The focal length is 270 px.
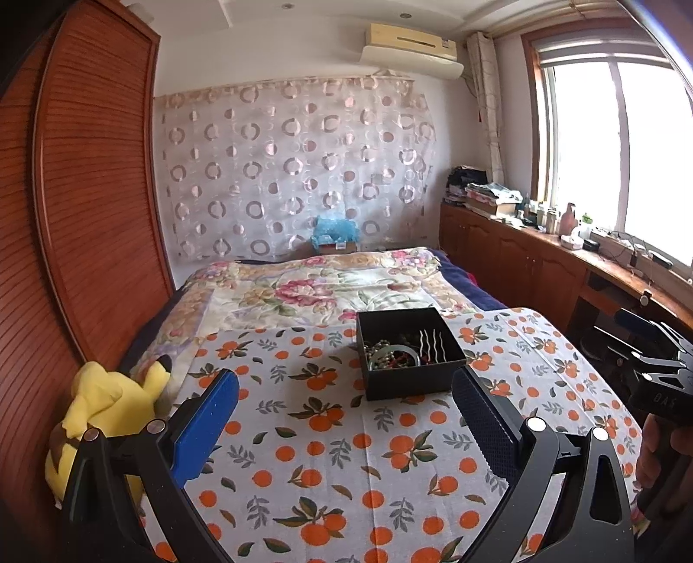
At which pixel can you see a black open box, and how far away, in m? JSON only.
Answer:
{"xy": [410, 353], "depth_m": 0.349}

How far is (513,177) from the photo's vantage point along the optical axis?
1.70m

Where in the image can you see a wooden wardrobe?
[85,195]

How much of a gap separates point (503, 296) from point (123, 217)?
213.3 centimetres

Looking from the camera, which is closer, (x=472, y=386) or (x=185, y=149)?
(x=472, y=386)

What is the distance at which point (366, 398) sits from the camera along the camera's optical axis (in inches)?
12.78

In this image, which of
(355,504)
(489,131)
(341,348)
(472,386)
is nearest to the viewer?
(472,386)

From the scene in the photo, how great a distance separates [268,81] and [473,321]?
2.14m

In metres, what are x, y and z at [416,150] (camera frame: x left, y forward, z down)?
(-0.588, 1.938, -1.201)

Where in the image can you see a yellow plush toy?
(101, 415)

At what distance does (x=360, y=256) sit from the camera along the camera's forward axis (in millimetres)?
1528

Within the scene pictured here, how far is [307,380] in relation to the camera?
1.162 ft

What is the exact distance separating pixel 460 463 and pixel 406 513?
0.08 metres

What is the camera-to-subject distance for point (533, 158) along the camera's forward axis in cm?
143.9

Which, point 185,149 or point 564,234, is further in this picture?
point 185,149

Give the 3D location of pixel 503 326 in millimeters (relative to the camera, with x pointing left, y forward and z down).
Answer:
(-303, 446, 60)

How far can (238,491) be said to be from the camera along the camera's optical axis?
0.668 ft

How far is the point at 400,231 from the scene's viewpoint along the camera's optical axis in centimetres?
222.4

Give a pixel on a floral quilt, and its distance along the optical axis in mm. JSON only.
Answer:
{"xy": [321, 285], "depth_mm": 1265}

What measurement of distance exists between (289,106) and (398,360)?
2.05 m

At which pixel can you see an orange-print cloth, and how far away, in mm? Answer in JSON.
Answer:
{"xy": [328, 455], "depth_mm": 252}

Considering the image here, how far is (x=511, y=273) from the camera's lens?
1.48m
